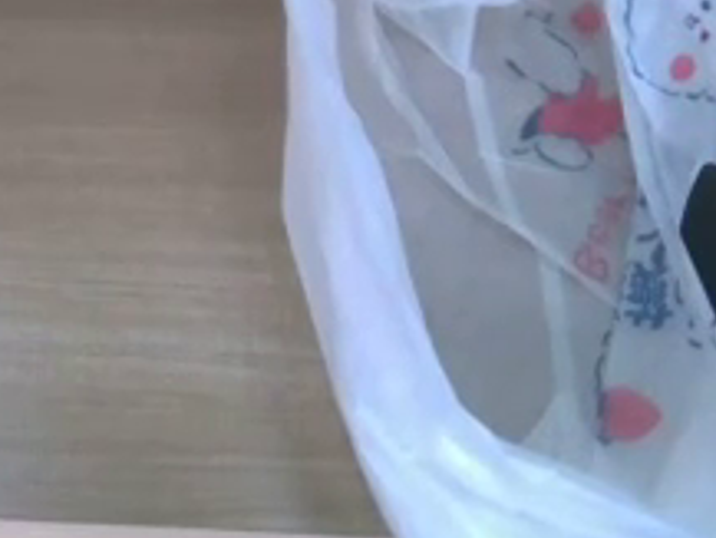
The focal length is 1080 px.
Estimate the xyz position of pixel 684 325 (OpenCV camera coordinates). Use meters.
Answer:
(0.123, 0.022, 0.454)

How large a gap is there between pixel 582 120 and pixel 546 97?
20mm

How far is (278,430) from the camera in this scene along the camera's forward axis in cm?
42.3

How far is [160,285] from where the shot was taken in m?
0.449

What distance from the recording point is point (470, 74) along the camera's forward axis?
0.533 meters

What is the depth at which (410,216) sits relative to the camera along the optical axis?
0.486 meters

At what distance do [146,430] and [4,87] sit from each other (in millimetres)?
187

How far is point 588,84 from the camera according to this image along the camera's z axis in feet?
1.763

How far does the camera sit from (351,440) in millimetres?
389

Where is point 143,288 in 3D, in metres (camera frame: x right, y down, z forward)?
(-0.090, 0.009, 0.447)

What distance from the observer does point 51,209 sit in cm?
45.9

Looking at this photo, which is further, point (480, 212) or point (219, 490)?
point (480, 212)

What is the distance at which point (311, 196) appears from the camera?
0.385 meters

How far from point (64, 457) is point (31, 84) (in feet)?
0.622

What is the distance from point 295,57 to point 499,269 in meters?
0.137

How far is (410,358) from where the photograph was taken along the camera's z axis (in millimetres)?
346

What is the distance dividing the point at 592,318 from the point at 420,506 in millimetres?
142

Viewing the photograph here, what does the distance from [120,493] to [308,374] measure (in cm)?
8.9

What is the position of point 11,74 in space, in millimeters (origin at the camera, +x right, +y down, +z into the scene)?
(-164, -92, 497)
